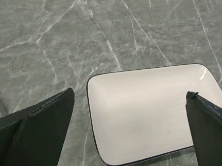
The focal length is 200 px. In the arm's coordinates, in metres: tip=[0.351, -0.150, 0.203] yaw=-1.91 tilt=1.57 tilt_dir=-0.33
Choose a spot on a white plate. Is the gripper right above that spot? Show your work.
White plate: pixel (148, 111)
Spot straight below the gripper: (107, 156)
Gap right in the image: about 0.063 m
Gap up in the image: about 0.085 m
Image right, in the arm's axes = (cos(yaw), sin(yaw)) = (cos(-1.91), sin(-1.91)) = (-0.333, -0.943)
Image up, in the arm's axes = (-sin(yaw), cos(yaw)) = (0.943, -0.333)
Move = gap right * image right + gap up * image up = 0.063 * (-0.333, -0.943) + 0.085 * (0.943, -0.333) = (0.059, -0.088) m
Target = tip + move = (0.351, -0.150) + (0.059, -0.088) = (0.410, -0.238) m
Distance to move = sqrt(0.059^2 + (-0.088)^2) = 0.106 m
Lined up (within 0.02 m)? 0.106 >= 0.02, so no
